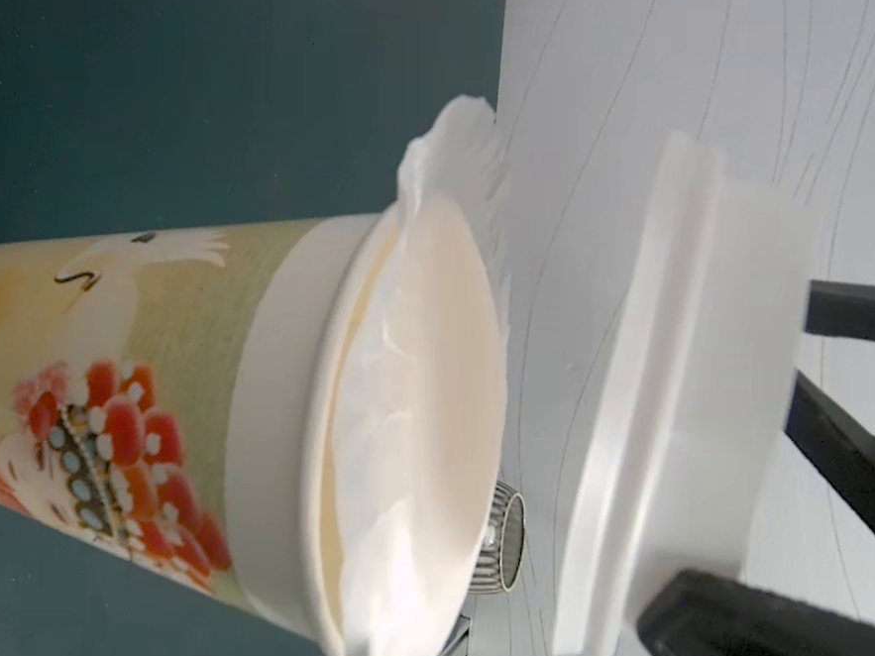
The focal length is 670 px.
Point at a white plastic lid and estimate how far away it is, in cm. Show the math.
Location: (697, 392)
Edge pixels: (602, 389), (778, 433)
Size in the image = √((778 - 602)² + (433 - 389)²) = 181 px
True size ≈ 2.5 cm
Depth = focal length · true size / size in the image = 670 · 2.5 / 181 = 9.3 cm
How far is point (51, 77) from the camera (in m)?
0.238
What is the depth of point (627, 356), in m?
0.095
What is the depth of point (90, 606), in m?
0.275
